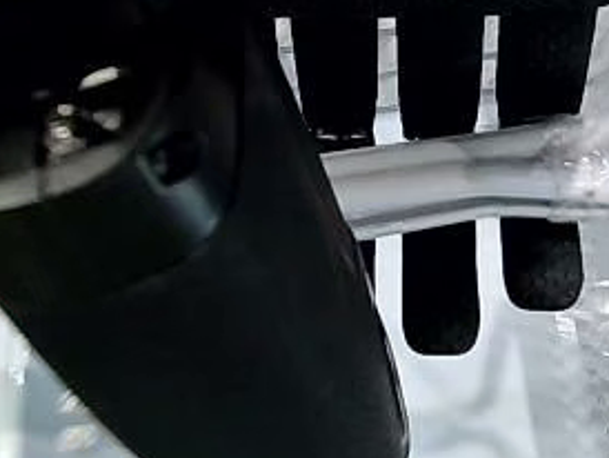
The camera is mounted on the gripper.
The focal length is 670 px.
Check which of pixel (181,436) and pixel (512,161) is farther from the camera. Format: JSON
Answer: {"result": "pixel (512,161)"}
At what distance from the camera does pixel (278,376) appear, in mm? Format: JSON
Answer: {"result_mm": 74}
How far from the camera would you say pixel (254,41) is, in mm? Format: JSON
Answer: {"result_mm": 63}
